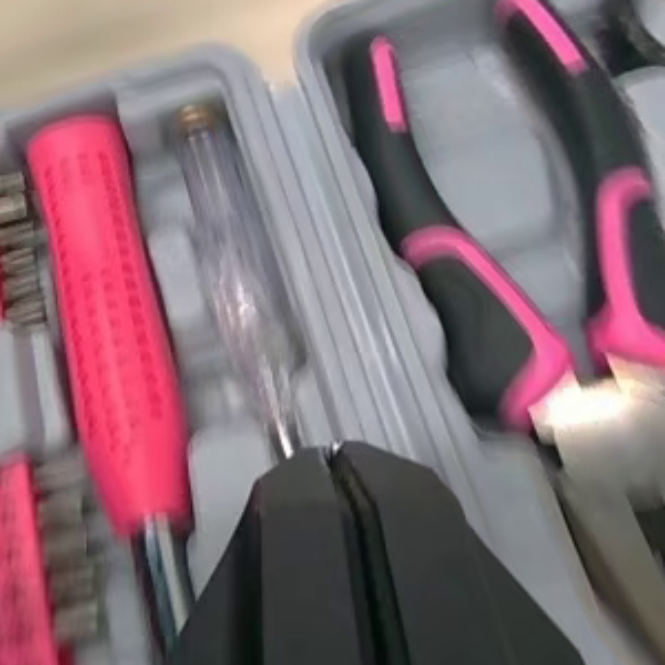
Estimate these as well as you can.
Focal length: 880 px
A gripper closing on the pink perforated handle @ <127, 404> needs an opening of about 0.022 m.
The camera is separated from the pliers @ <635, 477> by 0.153 m.
